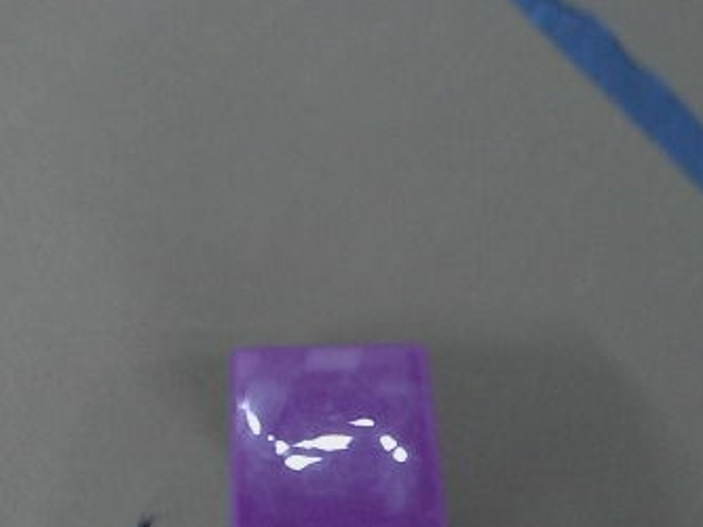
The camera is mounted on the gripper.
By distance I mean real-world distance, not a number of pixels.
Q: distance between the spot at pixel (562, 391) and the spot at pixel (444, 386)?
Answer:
0.9 inches
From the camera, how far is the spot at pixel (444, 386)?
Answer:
7.6 inches
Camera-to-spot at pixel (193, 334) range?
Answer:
7.6 inches
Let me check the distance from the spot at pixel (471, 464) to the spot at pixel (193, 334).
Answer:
2.3 inches
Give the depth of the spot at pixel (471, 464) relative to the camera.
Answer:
7.6 inches
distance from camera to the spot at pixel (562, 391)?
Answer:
7.7 inches
